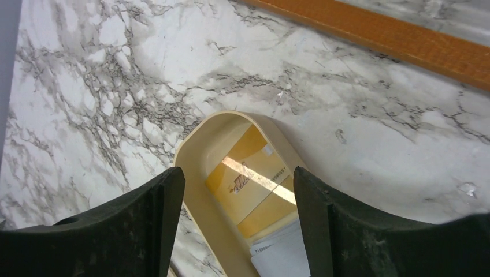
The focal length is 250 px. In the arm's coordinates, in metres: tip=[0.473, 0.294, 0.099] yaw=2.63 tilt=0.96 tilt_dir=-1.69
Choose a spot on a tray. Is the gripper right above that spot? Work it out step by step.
Tray: at (205, 213)
Spot straight below the gripper: (281, 161)
Gap right in the image: about -0.067 m
Gap up in the image: about -0.049 m
Image right, in the arm's axes = (cos(yaw), sin(yaw)) = (cos(2.63), sin(2.63)) = (-0.872, 0.490)
Image up, in the arm's axes = (-sin(yaw), cos(yaw)) = (-0.490, -0.872)
Move = gap right * image right + gap up * image up = -0.067 * (-0.872, 0.490) + (-0.049) * (-0.490, -0.872) = (0.082, 0.010) m
New position = tip + move = (0.473, 0.294) + (0.082, 0.010) = (0.555, 0.304) m
Distance to move = sqrt(0.082^2 + 0.010^2) = 0.083 m
Lined up (within 0.02 m)? 0.083 >= 0.02, so no
